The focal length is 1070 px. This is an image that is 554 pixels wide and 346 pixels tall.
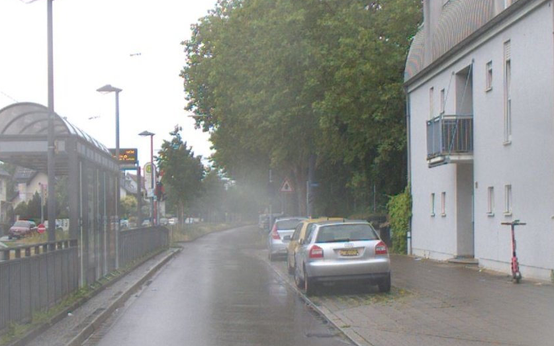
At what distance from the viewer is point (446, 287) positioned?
839 inches

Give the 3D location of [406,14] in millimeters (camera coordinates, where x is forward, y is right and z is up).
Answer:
(39777, 4753, 5538)

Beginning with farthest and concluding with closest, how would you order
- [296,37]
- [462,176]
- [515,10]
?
[296,37] > [462,176] > [515,10]

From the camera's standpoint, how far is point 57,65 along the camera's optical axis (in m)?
16.1

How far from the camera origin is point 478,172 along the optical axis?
28077 millimetres

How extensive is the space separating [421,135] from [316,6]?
1177 centimetres

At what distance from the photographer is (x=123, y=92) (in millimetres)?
27978

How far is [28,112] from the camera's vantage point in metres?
19.0

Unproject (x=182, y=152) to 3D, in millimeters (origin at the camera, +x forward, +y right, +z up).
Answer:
(73294, -6530, 1365)

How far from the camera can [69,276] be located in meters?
16.0

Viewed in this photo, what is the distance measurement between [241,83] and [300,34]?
3215mm

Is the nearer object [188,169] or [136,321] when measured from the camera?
[136,321]

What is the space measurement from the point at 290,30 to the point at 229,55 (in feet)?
21.8

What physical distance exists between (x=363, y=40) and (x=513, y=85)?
16.5m

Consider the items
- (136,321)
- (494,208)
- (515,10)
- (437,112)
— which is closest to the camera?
(136,321)

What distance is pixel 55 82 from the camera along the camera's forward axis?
52.4 feet

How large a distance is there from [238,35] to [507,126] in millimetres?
24490

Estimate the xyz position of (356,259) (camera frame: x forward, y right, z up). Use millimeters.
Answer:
(20996, 1555, -1623)

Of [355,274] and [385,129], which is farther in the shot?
[385,129]

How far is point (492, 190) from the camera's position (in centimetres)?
2688

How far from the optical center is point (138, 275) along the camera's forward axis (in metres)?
26.0

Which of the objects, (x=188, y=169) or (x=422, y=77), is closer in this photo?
(x=422, y=77)

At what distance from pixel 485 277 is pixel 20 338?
14473 mm
